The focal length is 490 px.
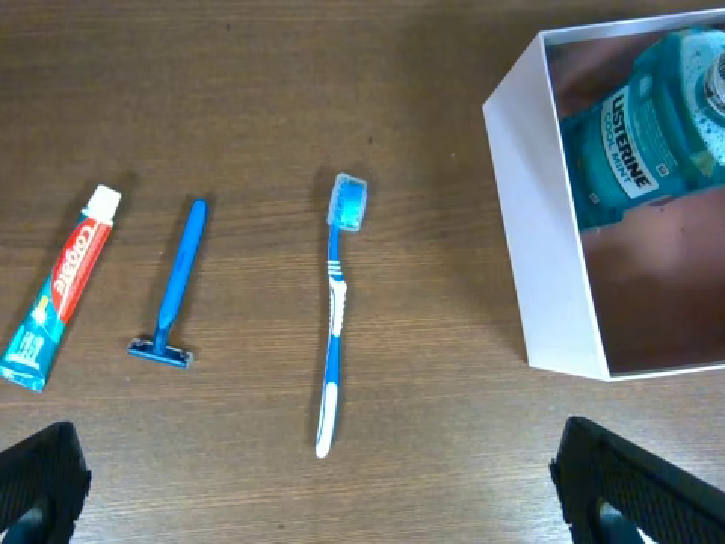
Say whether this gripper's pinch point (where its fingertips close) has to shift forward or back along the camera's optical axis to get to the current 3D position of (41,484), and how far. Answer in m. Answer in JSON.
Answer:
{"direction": "back", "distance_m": 0.018}

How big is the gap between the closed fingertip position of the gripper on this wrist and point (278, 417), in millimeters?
246

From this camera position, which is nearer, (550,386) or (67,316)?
(67,316)

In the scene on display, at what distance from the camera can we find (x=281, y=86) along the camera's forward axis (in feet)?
1.162

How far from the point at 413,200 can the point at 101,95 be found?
238 millimetres

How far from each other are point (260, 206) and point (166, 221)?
0.219ft

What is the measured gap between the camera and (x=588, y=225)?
32.7 centimetres

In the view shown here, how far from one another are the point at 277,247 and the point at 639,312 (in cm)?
25.7

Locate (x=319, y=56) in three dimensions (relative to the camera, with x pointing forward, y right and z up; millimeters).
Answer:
(359, -32, 159)

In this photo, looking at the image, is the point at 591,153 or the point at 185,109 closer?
the point at 591,153

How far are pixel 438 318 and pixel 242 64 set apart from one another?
232 millimetres

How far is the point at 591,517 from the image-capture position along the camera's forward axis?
3.44 inches

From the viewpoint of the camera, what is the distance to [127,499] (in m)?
0.312

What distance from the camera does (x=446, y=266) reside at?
34.9 cm

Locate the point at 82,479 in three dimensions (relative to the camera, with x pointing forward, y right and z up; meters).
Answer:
(0.091, -0.055, -0.041)

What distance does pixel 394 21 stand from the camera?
368 millimetres

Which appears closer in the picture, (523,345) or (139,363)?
(139,363)

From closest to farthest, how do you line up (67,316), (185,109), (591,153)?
(591,153)
(67,316)
(185,109)

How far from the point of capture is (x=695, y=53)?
233 millimetres

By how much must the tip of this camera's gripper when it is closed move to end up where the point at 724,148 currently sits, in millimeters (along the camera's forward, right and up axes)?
(133, 168, 88)

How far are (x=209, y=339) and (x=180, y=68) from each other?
0.650 feet

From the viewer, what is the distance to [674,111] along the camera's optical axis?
233 mm

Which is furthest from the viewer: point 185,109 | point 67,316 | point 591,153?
point 185,109

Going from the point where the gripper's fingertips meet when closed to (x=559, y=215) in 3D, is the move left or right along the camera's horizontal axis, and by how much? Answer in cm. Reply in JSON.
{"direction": "right", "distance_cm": 11.3}

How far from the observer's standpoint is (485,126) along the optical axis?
1.197ft

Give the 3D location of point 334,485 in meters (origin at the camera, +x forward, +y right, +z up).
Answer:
(0.325, -0.019, -0.143)
